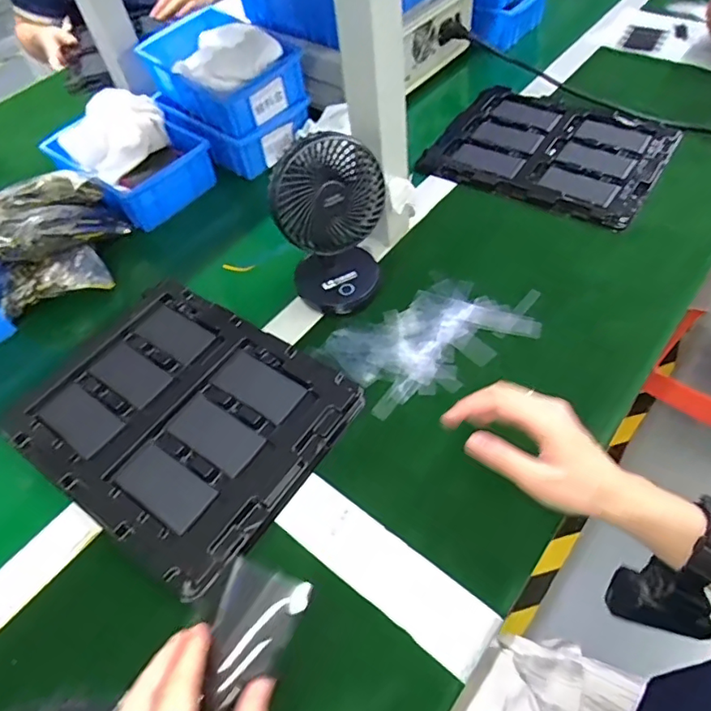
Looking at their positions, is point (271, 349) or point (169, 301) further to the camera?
point (169, 301)

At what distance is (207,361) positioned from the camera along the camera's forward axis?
1.747ft

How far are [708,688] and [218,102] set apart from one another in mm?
768

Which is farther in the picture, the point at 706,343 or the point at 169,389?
the point at 706,343

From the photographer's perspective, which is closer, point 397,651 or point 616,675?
point 397,651

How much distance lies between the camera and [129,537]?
0.437 meters

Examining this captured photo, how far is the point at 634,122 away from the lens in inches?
31.04

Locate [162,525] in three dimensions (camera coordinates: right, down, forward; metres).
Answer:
(-0.156, 0.138, 0.437)

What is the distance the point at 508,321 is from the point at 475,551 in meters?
0.244

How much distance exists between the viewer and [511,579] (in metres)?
0.400

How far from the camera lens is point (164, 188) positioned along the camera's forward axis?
68.5cm

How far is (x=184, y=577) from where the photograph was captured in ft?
1.342

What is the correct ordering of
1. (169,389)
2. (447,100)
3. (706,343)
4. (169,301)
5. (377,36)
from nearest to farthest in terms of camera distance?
1. (377,36)
2. (169,389)
3. (169,301)
4. (447,100)
5. (706,343)

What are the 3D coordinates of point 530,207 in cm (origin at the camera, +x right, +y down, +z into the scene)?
(22.2, -18.7, 67.3)

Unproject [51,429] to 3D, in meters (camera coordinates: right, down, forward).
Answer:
(-0.281, 0.068, 0.504)

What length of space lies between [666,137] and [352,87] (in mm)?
526

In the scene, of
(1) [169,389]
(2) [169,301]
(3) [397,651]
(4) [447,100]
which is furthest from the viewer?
(4) [447,100]

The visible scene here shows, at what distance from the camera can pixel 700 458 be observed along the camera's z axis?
1319 millimetres

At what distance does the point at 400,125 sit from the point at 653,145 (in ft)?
1.485

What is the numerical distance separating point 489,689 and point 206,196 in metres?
0.694

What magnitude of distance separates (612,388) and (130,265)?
616 mm

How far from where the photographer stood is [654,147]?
29.61 inches

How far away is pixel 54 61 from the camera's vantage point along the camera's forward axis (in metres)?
1.095
